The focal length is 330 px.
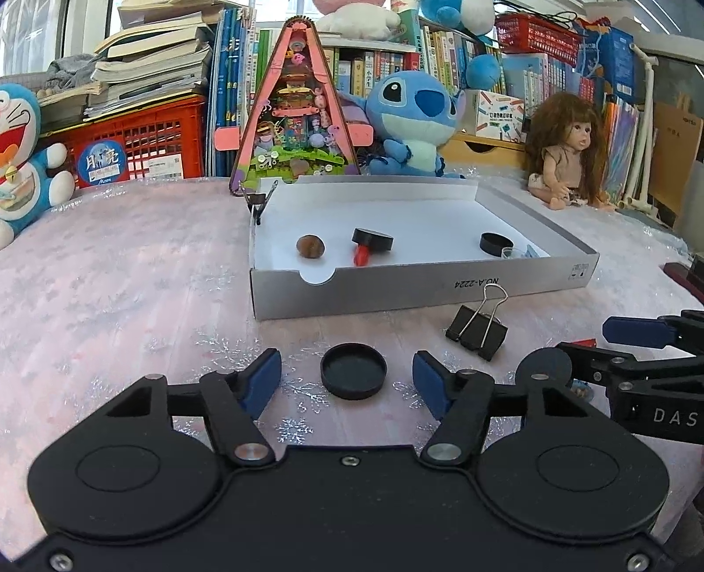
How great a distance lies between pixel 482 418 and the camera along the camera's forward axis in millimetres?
70

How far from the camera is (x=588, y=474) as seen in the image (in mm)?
42

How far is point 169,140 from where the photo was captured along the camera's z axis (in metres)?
0.435

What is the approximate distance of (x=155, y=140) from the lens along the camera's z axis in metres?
0.426

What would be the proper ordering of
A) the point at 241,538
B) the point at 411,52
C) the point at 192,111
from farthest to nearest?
the point at 411,52, the point at 192,111, the point at 241,538

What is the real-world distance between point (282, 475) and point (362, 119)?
0.486m

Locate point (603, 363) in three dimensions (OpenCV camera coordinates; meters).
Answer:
(0.127, 0.043, 0.124)

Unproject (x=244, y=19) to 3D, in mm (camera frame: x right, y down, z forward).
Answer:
(-166, -408, 380)

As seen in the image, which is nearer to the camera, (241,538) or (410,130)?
(241,538)

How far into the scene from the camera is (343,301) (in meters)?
0.198

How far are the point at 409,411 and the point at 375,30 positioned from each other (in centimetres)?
60.2

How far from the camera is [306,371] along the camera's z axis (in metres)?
0.164

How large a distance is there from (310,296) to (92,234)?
295 mm

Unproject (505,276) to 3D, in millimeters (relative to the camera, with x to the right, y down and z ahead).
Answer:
(114, -1, 221)

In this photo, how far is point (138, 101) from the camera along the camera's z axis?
1.211ft

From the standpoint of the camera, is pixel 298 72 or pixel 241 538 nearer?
pixel 241 538

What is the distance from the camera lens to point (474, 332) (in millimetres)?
185

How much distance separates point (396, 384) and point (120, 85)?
0.561m

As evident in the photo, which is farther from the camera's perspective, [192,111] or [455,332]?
[192,111]

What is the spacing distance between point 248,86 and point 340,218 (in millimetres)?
306

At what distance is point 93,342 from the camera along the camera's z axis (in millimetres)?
158

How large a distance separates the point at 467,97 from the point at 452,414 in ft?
2.174

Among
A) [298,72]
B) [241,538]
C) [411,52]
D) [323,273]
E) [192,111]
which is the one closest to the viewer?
[241,538]
